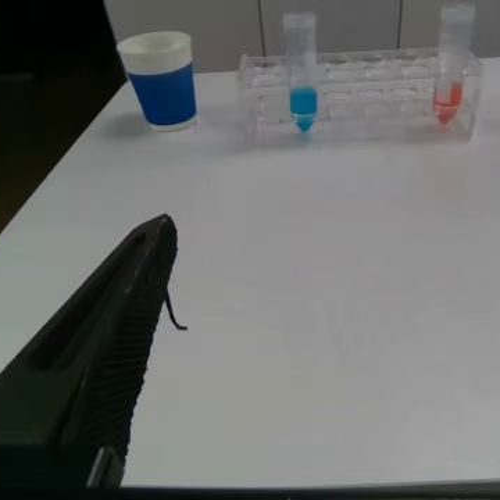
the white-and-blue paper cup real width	2.5 inches
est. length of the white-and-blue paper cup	4.2 inches
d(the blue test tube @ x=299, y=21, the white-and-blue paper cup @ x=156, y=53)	5.9 inches
